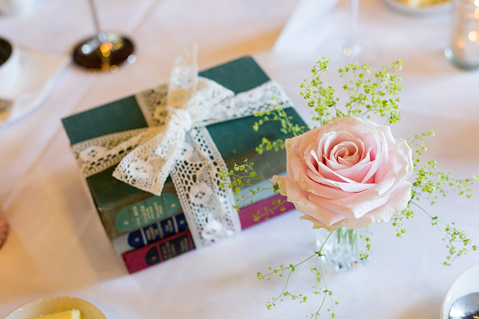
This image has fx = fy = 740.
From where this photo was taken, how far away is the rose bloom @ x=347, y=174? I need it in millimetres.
It's roughly 505 mm from the lens.
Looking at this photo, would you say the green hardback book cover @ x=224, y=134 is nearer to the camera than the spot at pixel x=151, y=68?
yes
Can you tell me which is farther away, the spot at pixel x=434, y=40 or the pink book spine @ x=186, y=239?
I think the spot at pixel x=434, y=40.
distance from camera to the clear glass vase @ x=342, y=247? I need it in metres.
Estimated at 0.613 m.
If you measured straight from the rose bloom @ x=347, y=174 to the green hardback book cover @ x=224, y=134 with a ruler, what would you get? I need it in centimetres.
Around 16.8 cm, point to point.
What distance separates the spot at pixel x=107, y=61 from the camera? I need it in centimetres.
Roughly 83.8 cm from the viewpoint.
